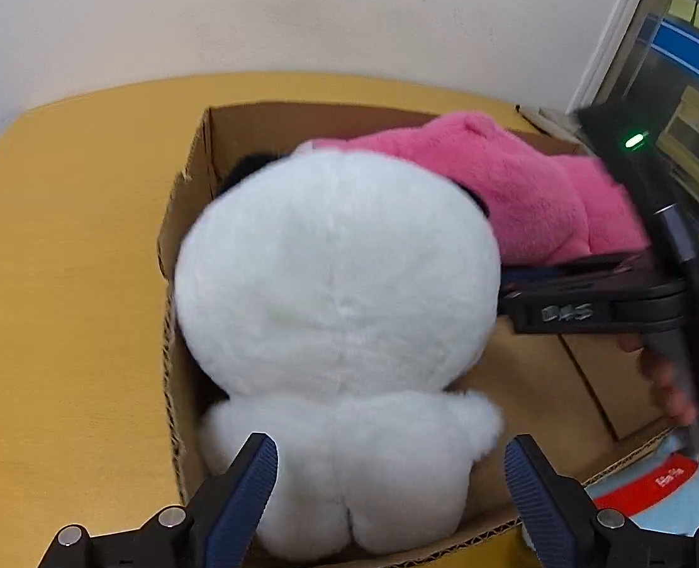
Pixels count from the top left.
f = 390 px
### From this vantage point, how far off is the pink plush at 529,185?
About 25.5 centimeters.

### From this vantage point, how far off is the light blue plush at 667,506?
About 12.3 centimeters.

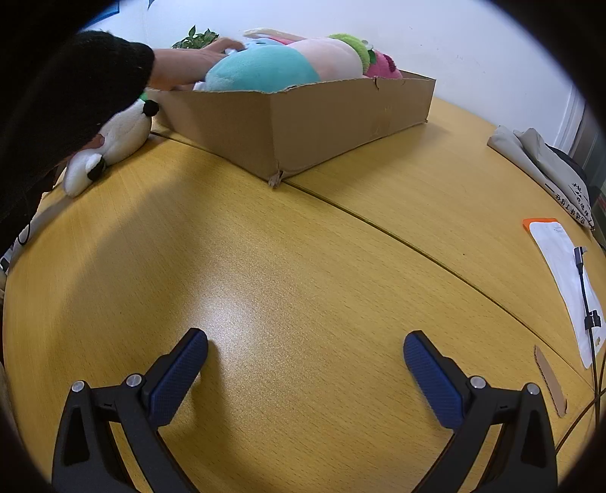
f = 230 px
### From this vantage point, how far off is the point at 283,350?
About 11.7 centimeters.

### From this vantage point, how far off is the box at 295,125?
About 16.3 centimeters.

